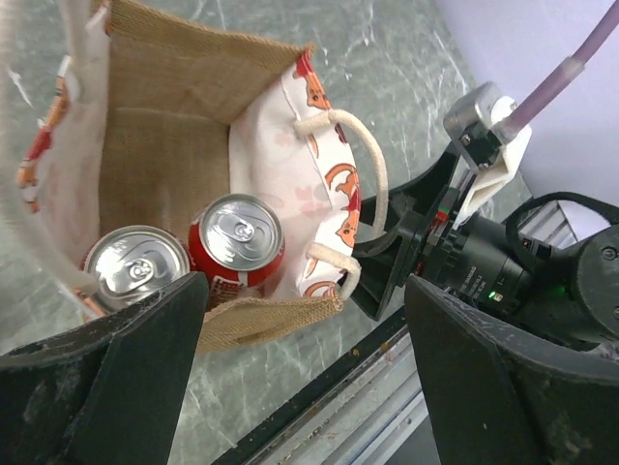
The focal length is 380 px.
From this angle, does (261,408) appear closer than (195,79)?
No

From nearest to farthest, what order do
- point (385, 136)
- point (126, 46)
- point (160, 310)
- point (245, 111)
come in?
point (160, 310) → point (126, 46) → point (245, 111) → point (385, 136)

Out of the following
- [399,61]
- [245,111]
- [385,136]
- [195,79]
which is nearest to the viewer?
[195,79]

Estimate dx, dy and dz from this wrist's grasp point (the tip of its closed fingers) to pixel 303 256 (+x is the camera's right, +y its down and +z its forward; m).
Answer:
(-0.005, -0.003, 0.128)

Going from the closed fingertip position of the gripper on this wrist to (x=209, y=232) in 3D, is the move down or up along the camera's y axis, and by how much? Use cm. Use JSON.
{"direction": "up", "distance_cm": 2.1}

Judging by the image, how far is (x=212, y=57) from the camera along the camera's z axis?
252mm

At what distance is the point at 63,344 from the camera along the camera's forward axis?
0.076m

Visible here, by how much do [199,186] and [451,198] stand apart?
0.226 metres

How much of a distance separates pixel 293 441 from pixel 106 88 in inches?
13.04

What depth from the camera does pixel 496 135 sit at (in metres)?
0.204

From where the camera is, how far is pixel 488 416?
3.29 inches

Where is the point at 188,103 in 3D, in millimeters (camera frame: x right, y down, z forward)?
(-107, -117, 336)

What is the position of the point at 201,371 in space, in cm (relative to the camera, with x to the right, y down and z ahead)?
(-9.2, 11.7, 32.5)

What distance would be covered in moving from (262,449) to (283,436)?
0.073 ft

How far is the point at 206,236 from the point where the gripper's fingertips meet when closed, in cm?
11.2

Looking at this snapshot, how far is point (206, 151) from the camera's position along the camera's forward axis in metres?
0.364

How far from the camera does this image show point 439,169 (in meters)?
0.287

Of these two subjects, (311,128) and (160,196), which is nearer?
(311,128)

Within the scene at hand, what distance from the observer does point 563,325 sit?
0.675ft

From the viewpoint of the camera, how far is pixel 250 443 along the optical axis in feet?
1.101

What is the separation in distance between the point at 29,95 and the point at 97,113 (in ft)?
0.348

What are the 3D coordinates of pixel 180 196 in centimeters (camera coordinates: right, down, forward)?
(-11.7, -3.6, 34.6)

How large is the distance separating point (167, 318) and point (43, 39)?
339 mm

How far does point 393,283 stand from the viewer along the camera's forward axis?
25.9 centimetres

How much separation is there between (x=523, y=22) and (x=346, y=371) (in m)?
0.577

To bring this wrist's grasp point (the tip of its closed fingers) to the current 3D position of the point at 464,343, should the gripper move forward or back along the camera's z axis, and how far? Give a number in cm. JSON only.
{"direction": "back", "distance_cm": 5.4}

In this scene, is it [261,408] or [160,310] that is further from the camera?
[261,408]
